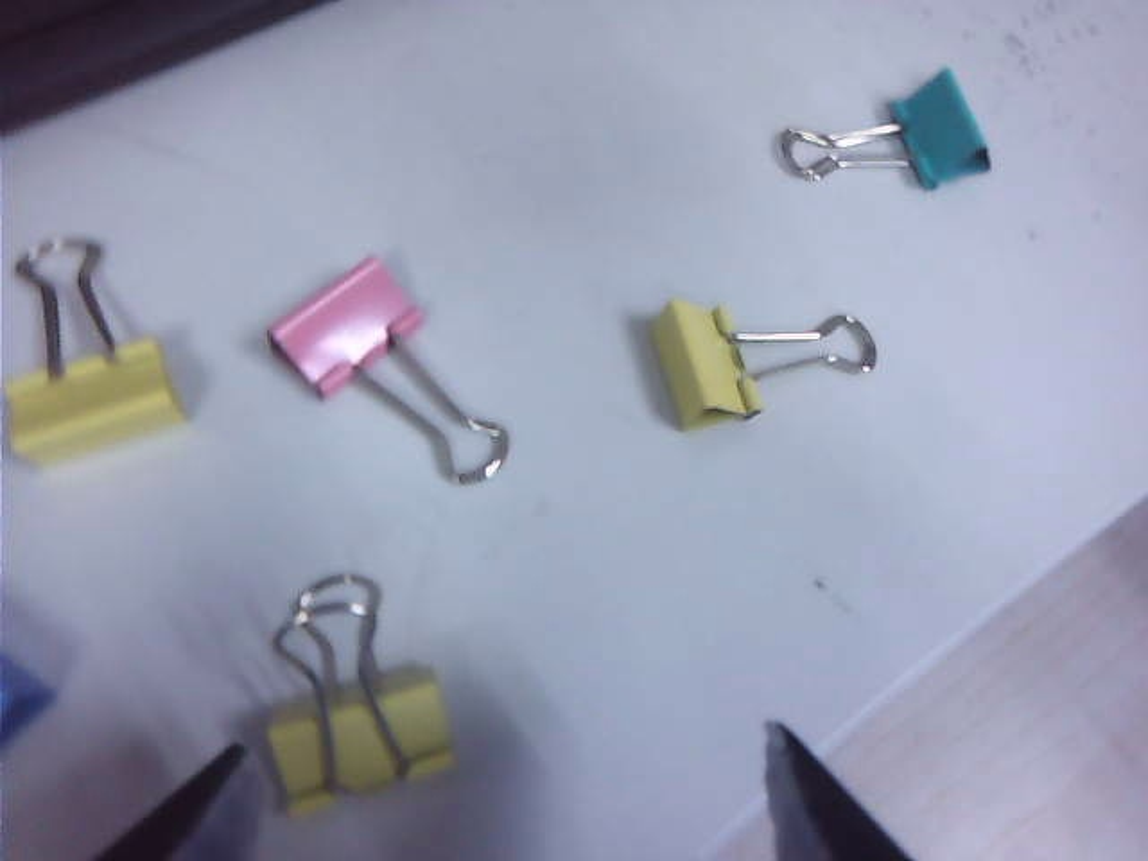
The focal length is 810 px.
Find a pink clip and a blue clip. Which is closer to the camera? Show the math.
Pink clip: at (348, 323), depth ≈ 15.2 cm
Blue clip: at (935, 124), depth ≈ 19.5 cm
Comparison: 15.2 < 19.5
Closer: pink clip
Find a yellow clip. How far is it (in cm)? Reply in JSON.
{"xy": [85, 404], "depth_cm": 13.7}
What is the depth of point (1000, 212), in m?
0.20
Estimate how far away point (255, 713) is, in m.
0.13
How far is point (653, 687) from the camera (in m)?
0.14
